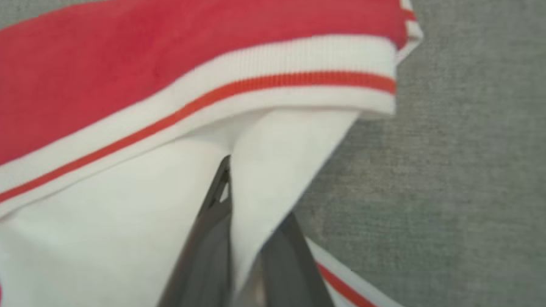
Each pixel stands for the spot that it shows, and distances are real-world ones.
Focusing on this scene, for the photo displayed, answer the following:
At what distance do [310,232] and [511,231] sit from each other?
0.184ft

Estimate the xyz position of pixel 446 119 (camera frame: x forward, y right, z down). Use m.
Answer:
(0.098, 0.053, -0.010)

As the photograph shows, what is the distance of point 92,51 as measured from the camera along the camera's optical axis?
0.105 m

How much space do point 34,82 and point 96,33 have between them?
32 mm

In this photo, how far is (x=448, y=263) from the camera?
0.313 feet

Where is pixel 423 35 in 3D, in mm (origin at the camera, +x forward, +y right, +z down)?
(101, 48, -38)

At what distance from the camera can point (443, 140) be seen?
98 millimetres

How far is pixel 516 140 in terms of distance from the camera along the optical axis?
3.74 inches

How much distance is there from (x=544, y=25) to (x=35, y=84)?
17.6 centimetres

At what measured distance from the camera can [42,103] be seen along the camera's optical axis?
0.342 ft

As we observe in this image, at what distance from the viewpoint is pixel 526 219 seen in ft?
0.307

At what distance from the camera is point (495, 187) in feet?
0.312

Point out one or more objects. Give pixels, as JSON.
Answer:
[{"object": "white panel", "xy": [99, 260]}]

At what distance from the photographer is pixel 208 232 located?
0.071 metres

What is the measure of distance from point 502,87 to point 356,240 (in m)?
0.064
